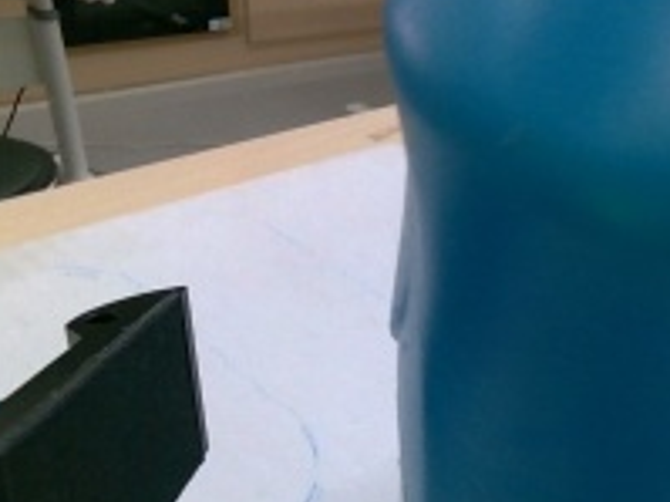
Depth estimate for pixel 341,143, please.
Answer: approximately 49.7 cm
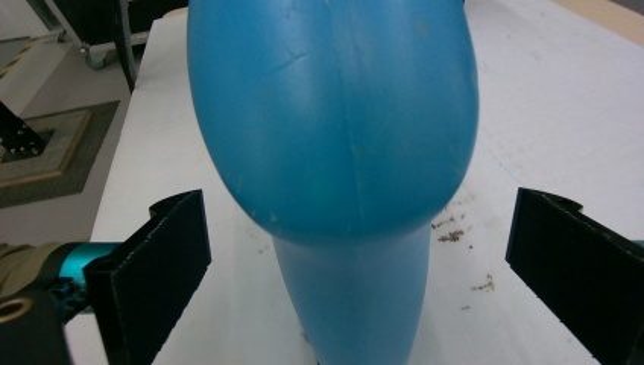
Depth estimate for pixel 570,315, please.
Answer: approximately 7.5 cm
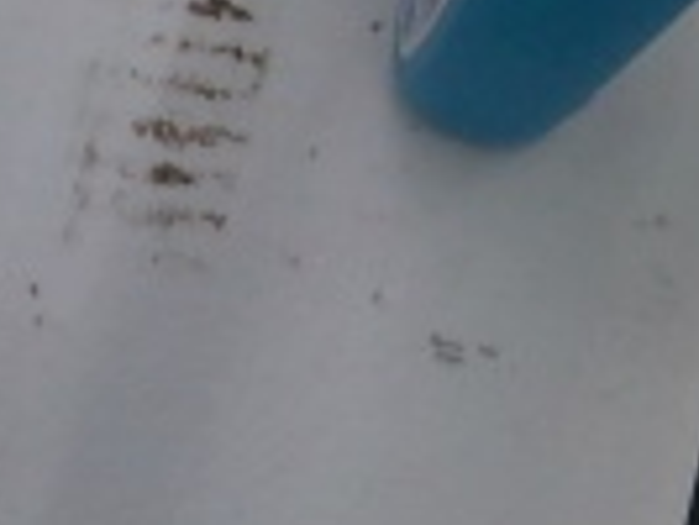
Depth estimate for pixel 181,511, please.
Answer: approximately 27.1 cm
